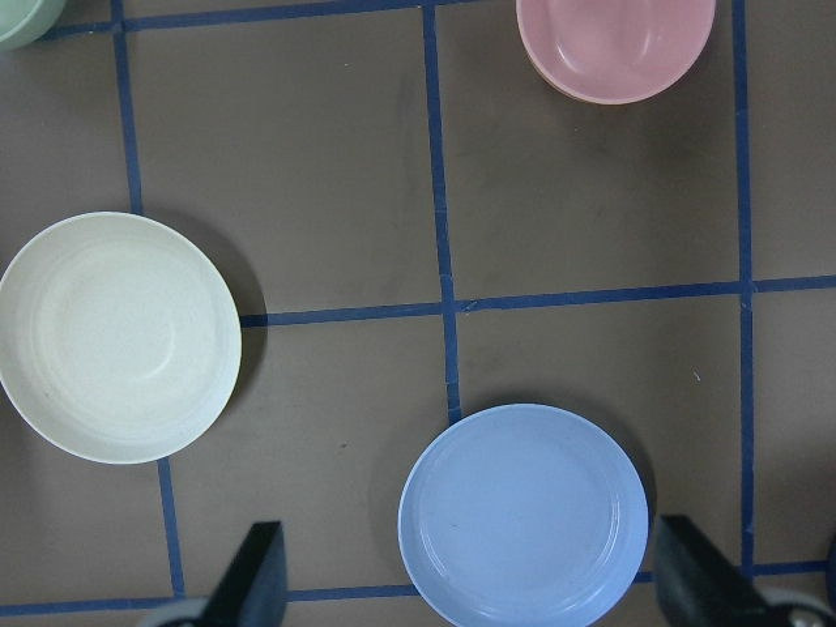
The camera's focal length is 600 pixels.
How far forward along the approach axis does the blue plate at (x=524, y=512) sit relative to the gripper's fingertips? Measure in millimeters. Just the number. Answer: 338
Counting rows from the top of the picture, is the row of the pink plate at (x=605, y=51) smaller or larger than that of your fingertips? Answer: smaller
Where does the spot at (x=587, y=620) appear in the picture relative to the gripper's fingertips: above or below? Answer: below
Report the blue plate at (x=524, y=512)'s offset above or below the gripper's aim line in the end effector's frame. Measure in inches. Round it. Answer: down: 6
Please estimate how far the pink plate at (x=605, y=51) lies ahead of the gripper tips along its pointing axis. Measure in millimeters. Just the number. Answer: 327
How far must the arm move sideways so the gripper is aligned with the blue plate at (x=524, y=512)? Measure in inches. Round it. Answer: right: 3
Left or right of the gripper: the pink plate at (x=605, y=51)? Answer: right
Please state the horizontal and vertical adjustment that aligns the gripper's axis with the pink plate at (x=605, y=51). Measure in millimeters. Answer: right: 130 / up: 231
